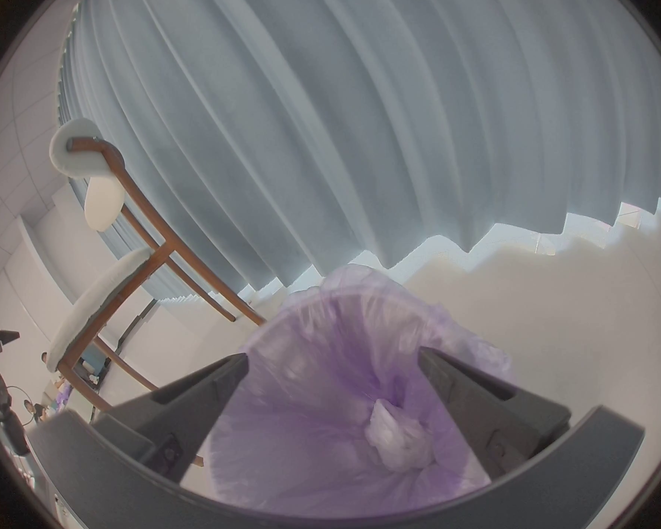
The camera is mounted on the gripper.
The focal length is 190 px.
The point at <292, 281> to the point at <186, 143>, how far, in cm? ~57.1 centimetres
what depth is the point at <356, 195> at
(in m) ~0.391 metres
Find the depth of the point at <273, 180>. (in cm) ~44.6 centimetres
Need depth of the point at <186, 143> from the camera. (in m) ~0.415 metres
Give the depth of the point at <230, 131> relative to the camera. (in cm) ~37.1 centimetres
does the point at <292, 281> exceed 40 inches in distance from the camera no
